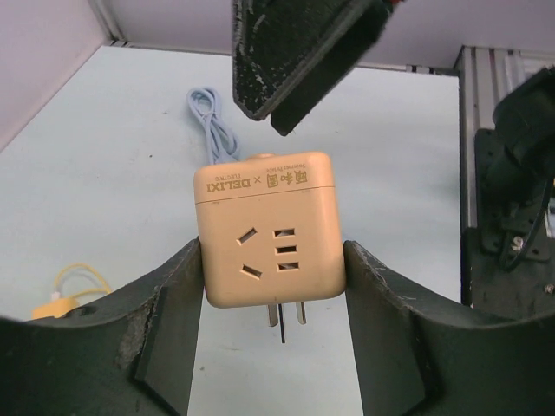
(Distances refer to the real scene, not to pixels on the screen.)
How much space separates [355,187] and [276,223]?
1.111ft

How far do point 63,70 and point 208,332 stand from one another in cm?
62.5

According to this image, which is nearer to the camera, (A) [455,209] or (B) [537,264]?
(B) [537,264]

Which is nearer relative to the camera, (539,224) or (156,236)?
(539,224)

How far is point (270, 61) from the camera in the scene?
111 mm

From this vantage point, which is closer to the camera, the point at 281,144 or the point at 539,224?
the point at 539,224

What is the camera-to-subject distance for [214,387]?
0.333m

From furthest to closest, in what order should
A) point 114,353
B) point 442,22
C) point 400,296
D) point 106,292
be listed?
point 442,22 → point 106,292 → point 400,296 → point 114,353

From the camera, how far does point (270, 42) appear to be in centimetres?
11.0

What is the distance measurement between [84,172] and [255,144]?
262mm

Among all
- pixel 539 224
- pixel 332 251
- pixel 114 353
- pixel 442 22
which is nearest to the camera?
pixel 114 353

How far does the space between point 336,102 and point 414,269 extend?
0.298 metres

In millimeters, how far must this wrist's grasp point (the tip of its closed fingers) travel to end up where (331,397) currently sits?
240

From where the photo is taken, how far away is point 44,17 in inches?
24.23

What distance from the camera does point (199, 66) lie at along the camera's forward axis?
2.070ft

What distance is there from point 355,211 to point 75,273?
35.7cm

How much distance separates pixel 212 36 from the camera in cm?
69.7

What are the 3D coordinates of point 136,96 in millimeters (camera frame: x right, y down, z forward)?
(-256, -203, 598)

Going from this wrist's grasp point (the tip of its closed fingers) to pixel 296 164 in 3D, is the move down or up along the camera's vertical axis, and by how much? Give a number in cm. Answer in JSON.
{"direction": "up", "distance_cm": 3.6}

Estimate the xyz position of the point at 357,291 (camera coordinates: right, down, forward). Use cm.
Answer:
(2.8, 2.9, 12.2)

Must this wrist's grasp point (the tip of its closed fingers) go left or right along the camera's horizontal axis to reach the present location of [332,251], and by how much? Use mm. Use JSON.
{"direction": "right", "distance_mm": 22}

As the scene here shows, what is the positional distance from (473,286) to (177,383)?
14.01 inches

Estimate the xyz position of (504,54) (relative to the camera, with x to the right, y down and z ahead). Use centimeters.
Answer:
(38.2, -26.7, 57.3)

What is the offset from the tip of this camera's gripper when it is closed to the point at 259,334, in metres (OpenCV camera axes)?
(-0.020, 0.114, 0.208)

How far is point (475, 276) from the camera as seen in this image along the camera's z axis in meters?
0.369

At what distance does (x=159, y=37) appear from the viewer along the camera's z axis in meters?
0.731

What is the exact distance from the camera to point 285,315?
1.203ft
